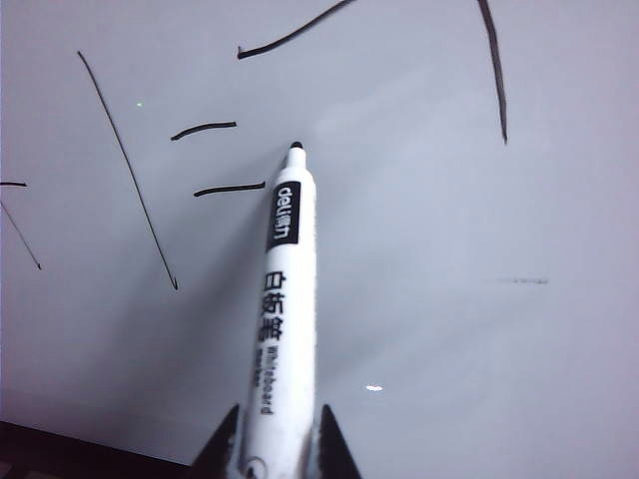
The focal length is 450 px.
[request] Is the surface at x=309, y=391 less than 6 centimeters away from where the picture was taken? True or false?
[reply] False.
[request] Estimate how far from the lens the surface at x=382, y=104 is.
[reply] 16.0 centimeters.
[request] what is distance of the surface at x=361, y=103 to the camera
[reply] 16.1 centimeters.
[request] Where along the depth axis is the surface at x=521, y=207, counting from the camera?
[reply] 17.0 centimeters.
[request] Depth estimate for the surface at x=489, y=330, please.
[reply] 21.3 centimeters.
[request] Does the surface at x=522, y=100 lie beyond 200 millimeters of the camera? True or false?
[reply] False.
